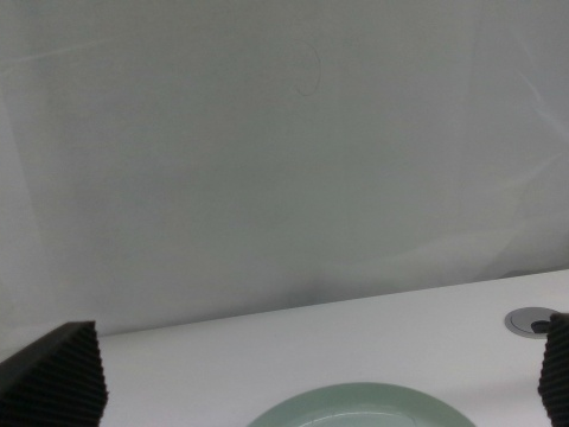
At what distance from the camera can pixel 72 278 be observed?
60.5cm

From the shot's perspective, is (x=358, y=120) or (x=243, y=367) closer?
(x=243, y=367)

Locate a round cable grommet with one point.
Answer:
(534,320)

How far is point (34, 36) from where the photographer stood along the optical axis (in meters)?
0.527

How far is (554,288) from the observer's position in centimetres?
57.6

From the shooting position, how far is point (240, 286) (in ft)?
2.047

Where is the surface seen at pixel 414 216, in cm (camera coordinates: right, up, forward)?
(15.0, -0.3, 61.6)

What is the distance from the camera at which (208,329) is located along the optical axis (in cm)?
59.7

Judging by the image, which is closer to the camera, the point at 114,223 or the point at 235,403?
the point at 235,403

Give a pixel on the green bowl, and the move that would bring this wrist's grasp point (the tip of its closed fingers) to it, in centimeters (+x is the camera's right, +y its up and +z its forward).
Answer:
[364,410], offset (5.1, -12.1, 29.4)

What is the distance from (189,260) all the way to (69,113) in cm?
19.7

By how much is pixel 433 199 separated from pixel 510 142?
107mm

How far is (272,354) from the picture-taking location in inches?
20.93

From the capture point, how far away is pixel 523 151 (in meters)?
0.605

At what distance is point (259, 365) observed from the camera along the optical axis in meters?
0.515

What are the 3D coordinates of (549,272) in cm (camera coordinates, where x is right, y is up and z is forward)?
(30.7, -6.8, 61.4)

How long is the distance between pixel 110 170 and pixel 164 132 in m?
0.069

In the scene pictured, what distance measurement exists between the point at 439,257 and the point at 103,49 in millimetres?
432
